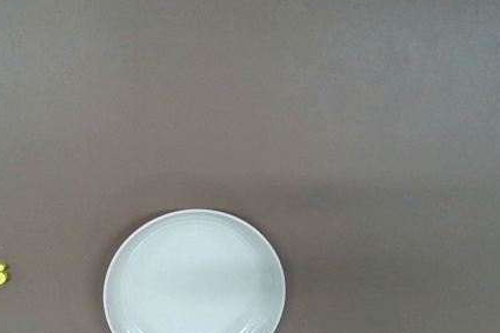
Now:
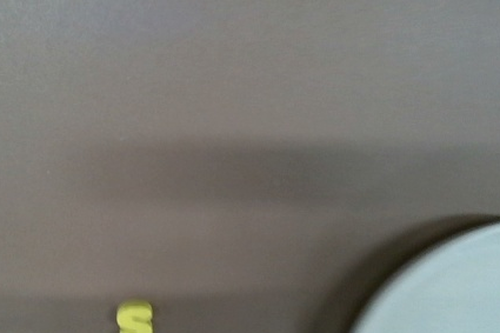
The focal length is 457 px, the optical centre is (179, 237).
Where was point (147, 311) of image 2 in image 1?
[2, 265]
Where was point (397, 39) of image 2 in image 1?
[105, 122]
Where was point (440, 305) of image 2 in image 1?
[159, 257]
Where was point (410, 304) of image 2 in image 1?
[141, 256]
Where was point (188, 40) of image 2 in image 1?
[2, 130]
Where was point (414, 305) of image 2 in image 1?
[144, 257]
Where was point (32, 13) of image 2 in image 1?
out of view
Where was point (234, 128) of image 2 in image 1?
[31, 170]
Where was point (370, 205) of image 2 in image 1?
[109, 204]
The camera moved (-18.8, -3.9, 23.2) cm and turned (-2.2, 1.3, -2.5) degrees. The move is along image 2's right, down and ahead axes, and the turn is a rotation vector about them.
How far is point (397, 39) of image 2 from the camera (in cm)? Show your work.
Match in image 1: (105, 122)
Lens distortion: small
Without the rotation = (105, 122) rotated by (2.2, -1.3, 2.5) degrees = (99, 99)
Disparity in x = 99 - 397 = -298 px
Pixels from centre = 99 - 179 = -80 px
Depth = (focal length * move right - pixels from centre * move ahead) / disparity = (457 * (-18.8) - (-80) * 23.2) / (-298) = (-8591.6 - (-1856)) / (-298) = -6735.6 / (-298) = 22.6 cm
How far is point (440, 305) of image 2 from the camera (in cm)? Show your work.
Match in image 1: (159, 257)
Lens distortion: small
Without the rotation = (159, 257) rotated by (2.2, -1.3, 2.5) degrees = (148, 238)
Disparity in x = 148 - 440 = -292 px
Pixels from centre = 148 - 179 = -31 px
Depth = (focal length * move right - pixels from centre * move ahead) / disparity = (457 * (-18.8) - (-31) * 23.2) / (-292) = (-8591.6 - (-719.2)) / (-292) = -7872.4 / (-292) = 27.0 cm
